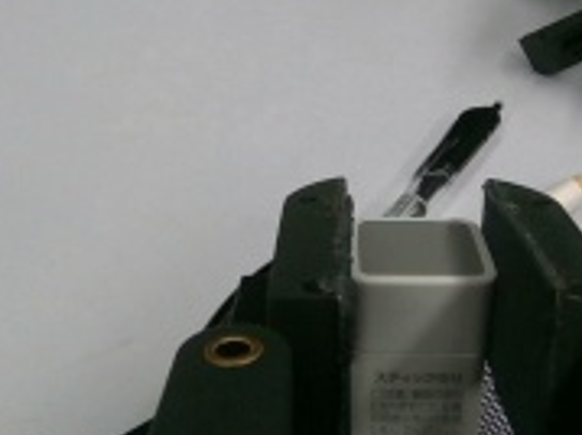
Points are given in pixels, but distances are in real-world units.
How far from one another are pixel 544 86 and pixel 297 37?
0.119 meters

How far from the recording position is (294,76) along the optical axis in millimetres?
309

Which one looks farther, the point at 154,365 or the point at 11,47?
the point at 11,47

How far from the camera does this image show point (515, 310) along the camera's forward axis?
0.086 meters

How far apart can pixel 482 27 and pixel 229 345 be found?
31.3 cm

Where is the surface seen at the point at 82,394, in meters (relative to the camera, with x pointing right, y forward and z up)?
(-0.059, 0.212, -0.051)

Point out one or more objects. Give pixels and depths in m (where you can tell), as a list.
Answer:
- black pen (456, 150): 0.277 m
- white pen (567, 189)
- grey square-section tube (414, 365): 0.094 m

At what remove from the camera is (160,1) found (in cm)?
33.0

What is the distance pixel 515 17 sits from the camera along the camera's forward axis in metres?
0.357

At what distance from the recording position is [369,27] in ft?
1.107

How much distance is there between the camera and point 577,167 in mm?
294

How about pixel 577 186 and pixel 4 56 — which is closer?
pixel 577 186

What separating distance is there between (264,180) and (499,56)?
144 millimetres

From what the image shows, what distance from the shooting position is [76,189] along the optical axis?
0.257m

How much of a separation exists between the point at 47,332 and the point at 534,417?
176mm

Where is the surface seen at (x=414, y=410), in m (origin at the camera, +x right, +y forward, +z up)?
(0.017, 0.096, -0.026)

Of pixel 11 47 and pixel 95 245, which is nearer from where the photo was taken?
pixel 95 245

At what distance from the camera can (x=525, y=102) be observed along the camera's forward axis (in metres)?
0.316
